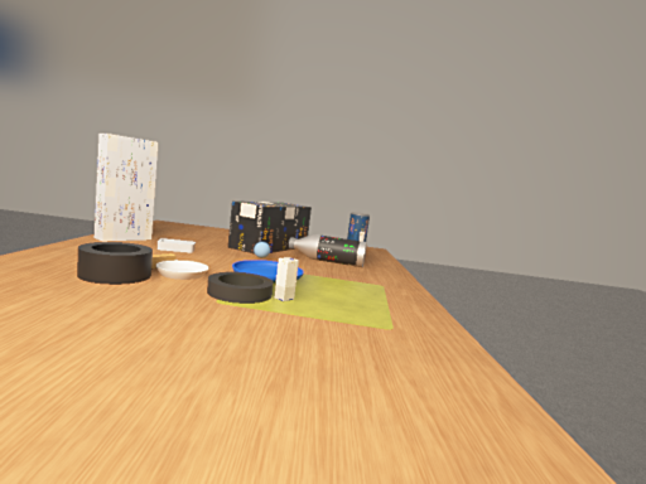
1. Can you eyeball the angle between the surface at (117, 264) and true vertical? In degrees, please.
0 deg
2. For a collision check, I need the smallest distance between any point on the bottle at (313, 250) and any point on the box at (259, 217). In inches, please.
1.4 inches
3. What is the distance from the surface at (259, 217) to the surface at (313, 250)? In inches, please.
6.3 inches
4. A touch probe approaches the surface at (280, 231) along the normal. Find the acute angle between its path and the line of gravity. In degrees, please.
90 deg
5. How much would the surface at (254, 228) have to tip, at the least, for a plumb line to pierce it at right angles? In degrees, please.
90 deg
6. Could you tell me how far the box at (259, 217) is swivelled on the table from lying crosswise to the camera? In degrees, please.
63 deg
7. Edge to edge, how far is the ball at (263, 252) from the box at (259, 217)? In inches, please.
0.5 inches
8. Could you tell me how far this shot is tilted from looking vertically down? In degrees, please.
82 deg
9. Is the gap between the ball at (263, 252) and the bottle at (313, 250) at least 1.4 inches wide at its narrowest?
yes
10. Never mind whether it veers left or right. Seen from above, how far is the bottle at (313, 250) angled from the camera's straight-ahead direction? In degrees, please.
80 deg
